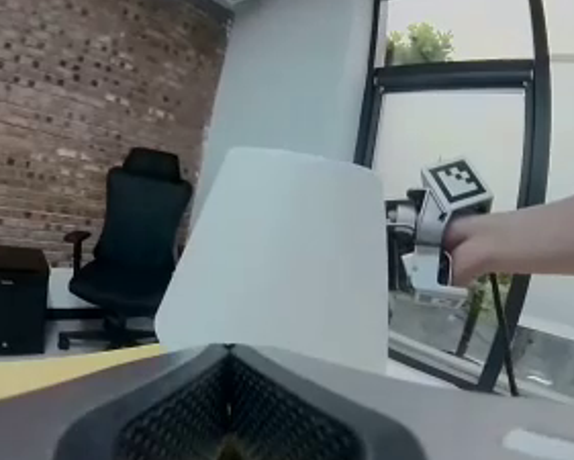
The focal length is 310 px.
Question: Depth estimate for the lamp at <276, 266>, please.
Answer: 0.21 m

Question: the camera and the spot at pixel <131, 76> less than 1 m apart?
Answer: no

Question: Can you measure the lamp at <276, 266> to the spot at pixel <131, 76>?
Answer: 2.04 m

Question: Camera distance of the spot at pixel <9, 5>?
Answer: 0.98 m

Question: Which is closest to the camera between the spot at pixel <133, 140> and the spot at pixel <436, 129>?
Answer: the spot at pixel <436, 129>

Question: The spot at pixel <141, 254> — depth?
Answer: 1.62 m

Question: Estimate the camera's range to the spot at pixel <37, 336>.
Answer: 1.23 m

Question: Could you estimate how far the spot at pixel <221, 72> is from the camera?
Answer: 2.21 m

